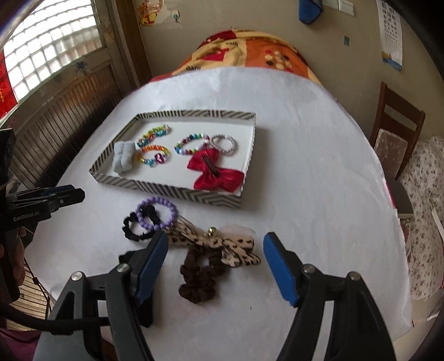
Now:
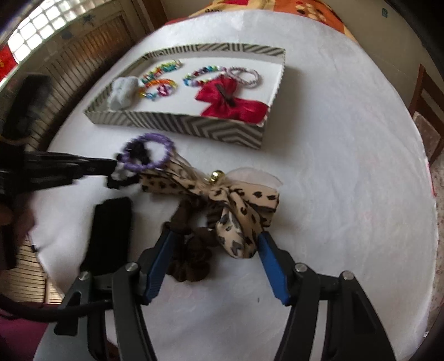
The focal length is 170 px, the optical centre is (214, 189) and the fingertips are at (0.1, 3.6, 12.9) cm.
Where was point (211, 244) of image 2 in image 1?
[214, 275]
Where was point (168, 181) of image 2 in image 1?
[178, 237]
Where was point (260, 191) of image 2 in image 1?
[242, 239]
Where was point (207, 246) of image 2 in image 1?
[212, 277]
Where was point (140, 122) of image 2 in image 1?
[146, 188]
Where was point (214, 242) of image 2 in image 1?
[216, 274]
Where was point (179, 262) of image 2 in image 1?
[194, 290]
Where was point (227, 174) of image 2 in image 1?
[219, 229]
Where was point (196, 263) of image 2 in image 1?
[206, 289]
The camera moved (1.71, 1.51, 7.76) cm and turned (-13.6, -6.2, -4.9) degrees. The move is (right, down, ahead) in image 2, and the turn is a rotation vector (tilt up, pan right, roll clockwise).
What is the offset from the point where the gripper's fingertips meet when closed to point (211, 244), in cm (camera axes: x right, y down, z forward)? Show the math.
Same point in image 1: (214, 275)
Lens distortion: too large to triangulate
Estimated depth ~ 12.9 cm
Right of the camera = (x - centre x) * depth / focal length = (211 - 214) * 12.9 / 170 = -0.2 cm
Down from the camera = (y - centre y) * depth / focal length = (244 - 189) * 12.9 / 170 = 4.2 cm
From the fingertips = (right, down, depth) - fingertips = (-0.2, 4.2, 12.9) - (0.1, 3.6, 12.9) = (-0.3, 0.6, 0.0) cm
Between the fingers? yes
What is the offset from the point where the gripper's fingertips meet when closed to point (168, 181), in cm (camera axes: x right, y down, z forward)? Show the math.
Same point in image 1: (178, 237)
Lens distortion: small
With the camera's turn undone = (178, 237) rotated by (13.6, 6.2, 4.9) degrees = (196, 193)
Disparity in x = 196 - 168 = 28 px
Pixels from centre = 196 - 214 = -18 px
Depth = (focal length * move right - pixels from centre * move ahead) / disparity = (170 * 1.71 - (-18) * 7.76) / 28 = (290.7 - (-139.68)) / 28 = 430.38 / 28 = 15.4 cm
Right of the camera ~ -4.3 cm
Down from the camera ~ -0.8 cm
From the fingertips = (right, down, depth) - fingertips = (-4.3, -0.8, 15.4) - (0.1, 3.6, 12.9) = (-4.4, -4.4, 2.5) cm
Between the fingers? no
